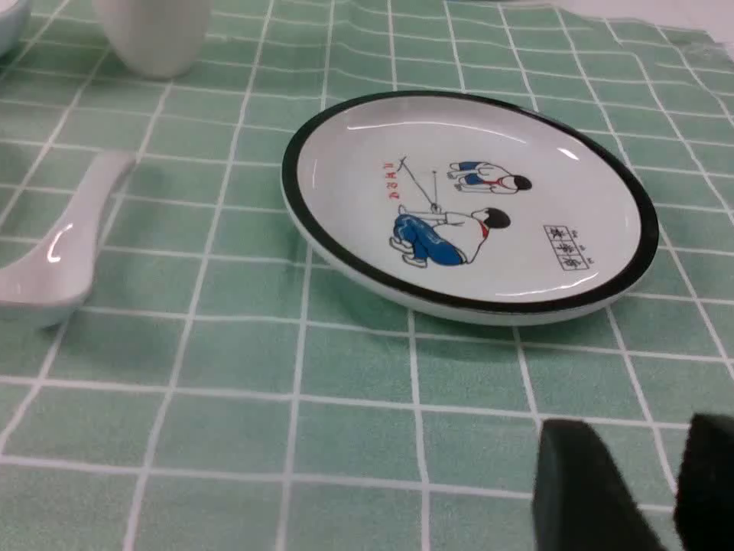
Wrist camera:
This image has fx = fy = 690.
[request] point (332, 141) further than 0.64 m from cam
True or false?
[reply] false
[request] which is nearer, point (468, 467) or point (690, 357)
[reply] Should be point (468, 467).
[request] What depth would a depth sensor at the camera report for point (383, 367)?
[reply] Approximately 0.291 m.
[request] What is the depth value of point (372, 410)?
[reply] It's 0.274 m away.
